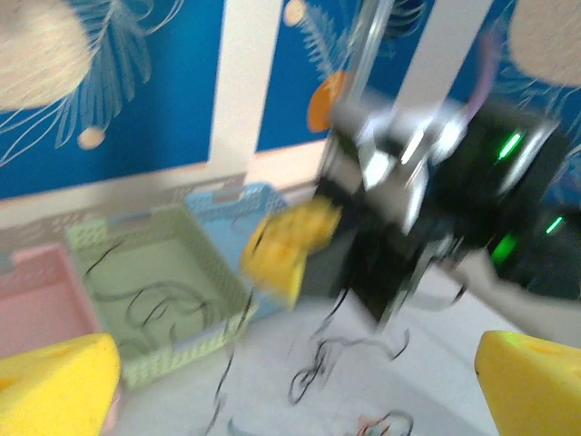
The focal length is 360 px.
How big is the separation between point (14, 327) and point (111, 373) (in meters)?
0.567

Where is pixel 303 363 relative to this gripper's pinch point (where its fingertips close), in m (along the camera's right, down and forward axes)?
(0.019, 0.204, 0.488)

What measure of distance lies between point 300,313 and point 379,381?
0.574 ft

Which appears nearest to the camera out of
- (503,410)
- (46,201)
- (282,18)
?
(503,410)

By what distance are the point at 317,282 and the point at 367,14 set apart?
804mm

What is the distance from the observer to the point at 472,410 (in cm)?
58.1

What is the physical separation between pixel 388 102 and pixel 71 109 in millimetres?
678

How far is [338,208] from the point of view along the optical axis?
23.1cm

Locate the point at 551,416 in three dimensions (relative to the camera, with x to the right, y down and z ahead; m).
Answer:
(0.050, 0.038, 0.068)

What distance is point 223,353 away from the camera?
22.18 inches

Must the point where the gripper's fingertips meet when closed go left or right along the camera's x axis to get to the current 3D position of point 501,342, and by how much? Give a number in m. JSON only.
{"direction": "right", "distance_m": 0.048}

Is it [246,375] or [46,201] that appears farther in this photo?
[46,201]

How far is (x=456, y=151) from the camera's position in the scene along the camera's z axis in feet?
0.789

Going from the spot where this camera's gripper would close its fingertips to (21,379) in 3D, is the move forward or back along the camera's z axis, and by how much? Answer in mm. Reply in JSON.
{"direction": "back", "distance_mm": 24}

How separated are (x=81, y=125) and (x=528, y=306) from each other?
921mm

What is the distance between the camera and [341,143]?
21.7cm

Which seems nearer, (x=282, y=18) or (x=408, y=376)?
(x=408, y=376)

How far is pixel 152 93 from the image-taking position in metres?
0.600

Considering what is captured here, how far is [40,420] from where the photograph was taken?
2.67 inches

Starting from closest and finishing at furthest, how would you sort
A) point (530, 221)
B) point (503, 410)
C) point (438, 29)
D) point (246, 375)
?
point (503, 410) < point (530, 221) < point (246, 375) < point (438, 29)

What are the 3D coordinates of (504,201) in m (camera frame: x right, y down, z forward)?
(0.150, -0.011, 0.249)

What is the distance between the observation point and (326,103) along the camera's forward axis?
2.989 ft

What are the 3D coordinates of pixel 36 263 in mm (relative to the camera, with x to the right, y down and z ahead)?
(-392, 72, 545)

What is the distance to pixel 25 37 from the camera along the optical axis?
0.451m

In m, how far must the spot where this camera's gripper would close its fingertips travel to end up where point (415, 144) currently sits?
0.139

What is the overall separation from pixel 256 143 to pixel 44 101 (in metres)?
0.427
